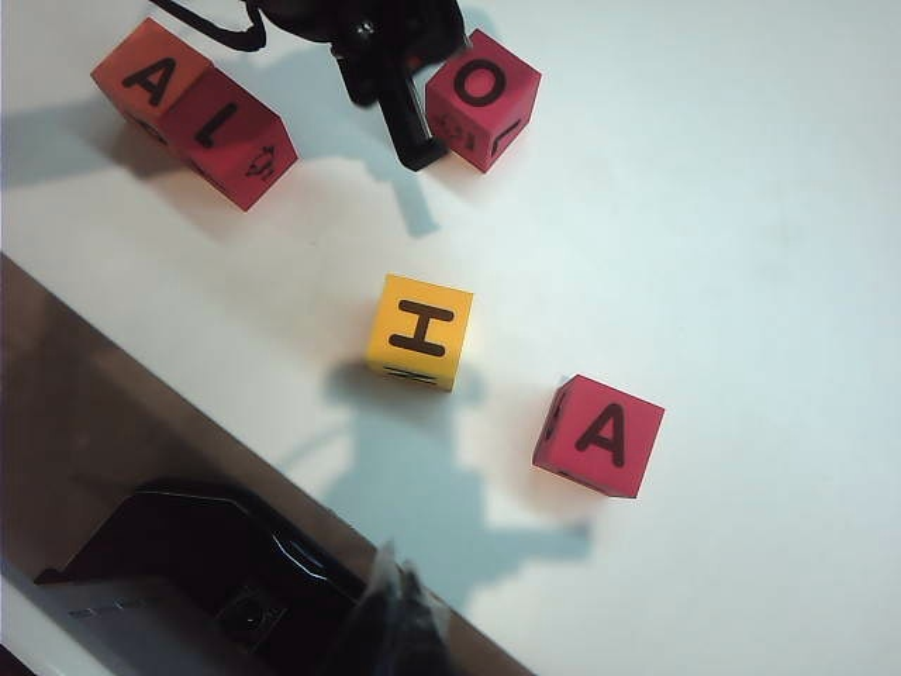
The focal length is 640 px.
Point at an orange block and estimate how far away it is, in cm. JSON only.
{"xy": [151, 69], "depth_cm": 38.4}
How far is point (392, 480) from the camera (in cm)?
38.0
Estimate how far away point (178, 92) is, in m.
0.380
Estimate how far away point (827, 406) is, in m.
0.401
